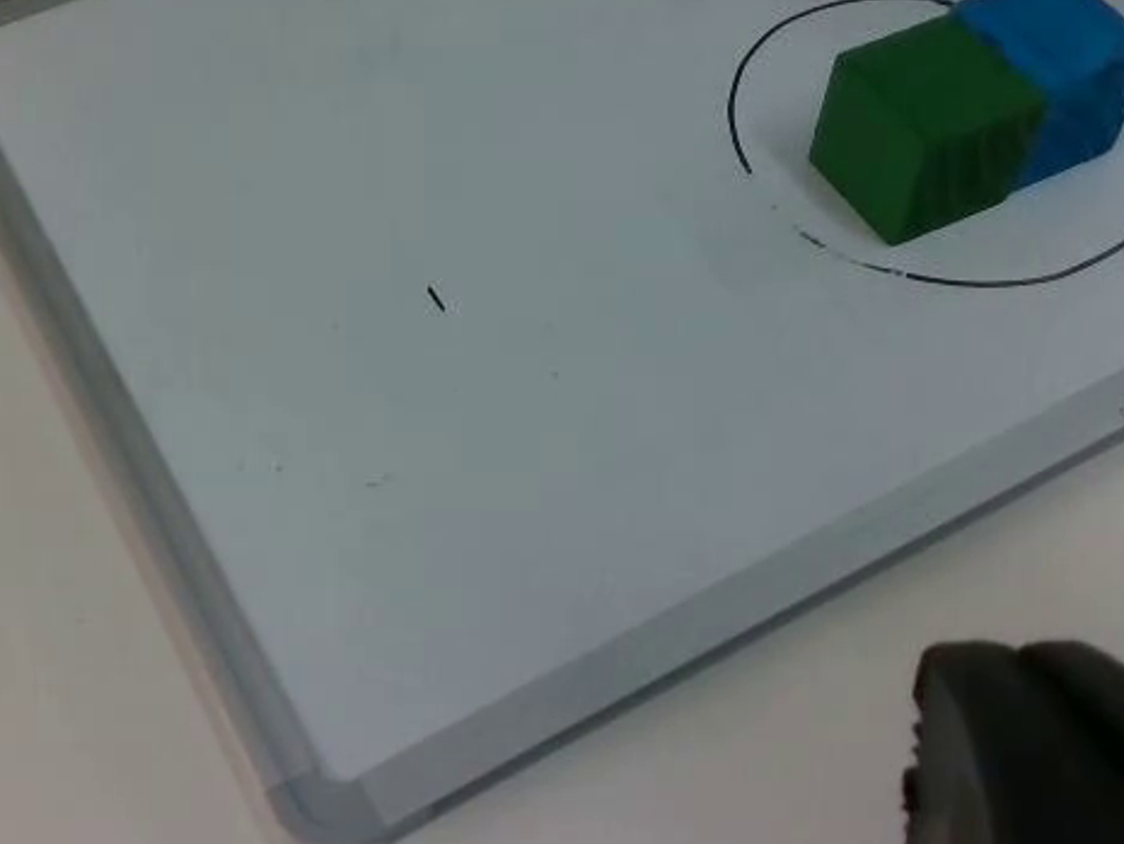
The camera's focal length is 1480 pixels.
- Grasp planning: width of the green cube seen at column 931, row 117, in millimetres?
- Maybe 76 mm.
